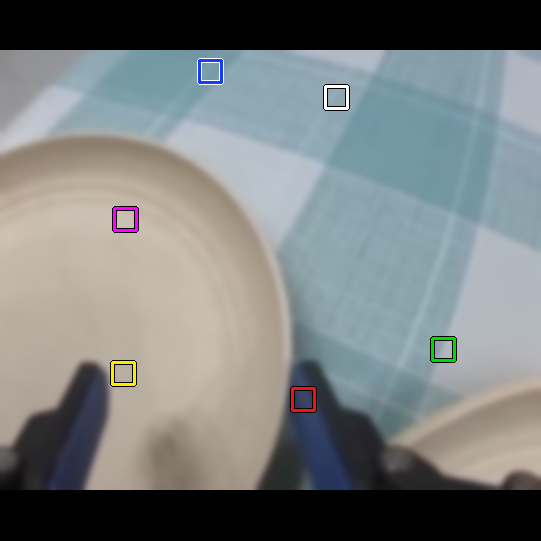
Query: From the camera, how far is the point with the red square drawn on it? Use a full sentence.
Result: The photo places the point with the red square drawn on it at a depth of 111 mm.
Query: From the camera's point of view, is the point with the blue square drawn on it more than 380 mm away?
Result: Nope.
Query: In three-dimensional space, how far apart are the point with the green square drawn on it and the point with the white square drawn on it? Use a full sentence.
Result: The distance from the point with the green square drawn on it to the point with the white square drawn on it is 136 mm.
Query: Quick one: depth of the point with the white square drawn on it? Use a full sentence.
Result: The point with the white square drawn on it appears at a camera distance of 221 mm.
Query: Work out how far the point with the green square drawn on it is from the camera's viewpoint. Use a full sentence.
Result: The distance from the camera to the point with the green square drawn on it comes out to 156 mm.
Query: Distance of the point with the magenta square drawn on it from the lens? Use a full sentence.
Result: From the viewpoint of this photo, the point with the magenta square drawn on it is 178 mm away.
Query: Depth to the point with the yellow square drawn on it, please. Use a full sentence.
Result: The z-distance from the camera to the point with the yellow square drawn on it is 151 mm.
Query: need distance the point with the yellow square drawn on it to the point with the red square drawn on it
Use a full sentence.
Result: The actual distance between the point with the yellow square drawn on it and the point with the red square drawn on it is close to 72 mm.
